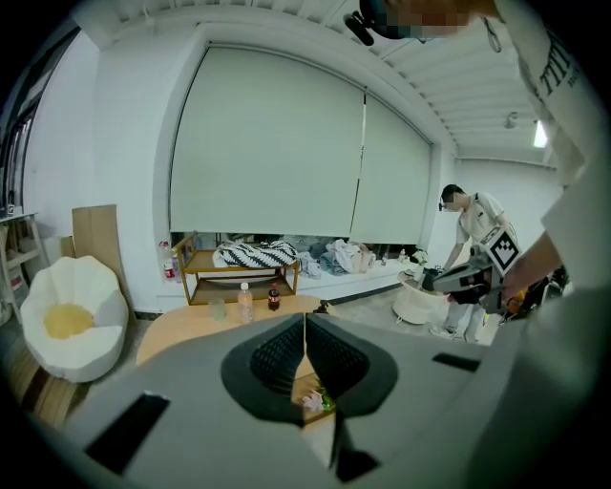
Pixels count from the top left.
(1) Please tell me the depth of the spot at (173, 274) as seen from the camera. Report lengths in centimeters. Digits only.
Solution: 87.0
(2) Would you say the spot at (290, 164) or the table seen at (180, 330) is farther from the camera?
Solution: spot at (290, 164)
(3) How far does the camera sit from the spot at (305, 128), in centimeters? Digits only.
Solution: 109.4
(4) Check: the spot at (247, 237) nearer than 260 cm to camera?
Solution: yep
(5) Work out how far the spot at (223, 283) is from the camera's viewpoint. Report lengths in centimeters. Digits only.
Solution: 95.8
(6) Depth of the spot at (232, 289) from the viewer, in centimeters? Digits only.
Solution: 89.7
